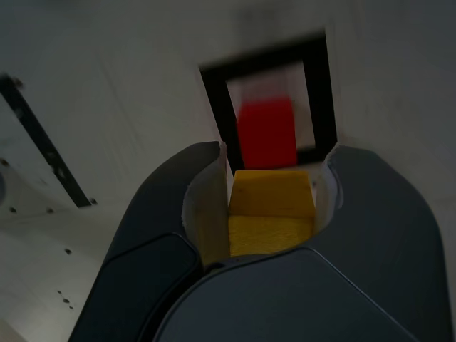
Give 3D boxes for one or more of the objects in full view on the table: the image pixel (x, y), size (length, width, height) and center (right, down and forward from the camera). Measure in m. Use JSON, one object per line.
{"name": "red block", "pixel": [266, 130], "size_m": [0.039, 0.037, 0.049], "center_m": [0.030, -0.031, 0.214]}

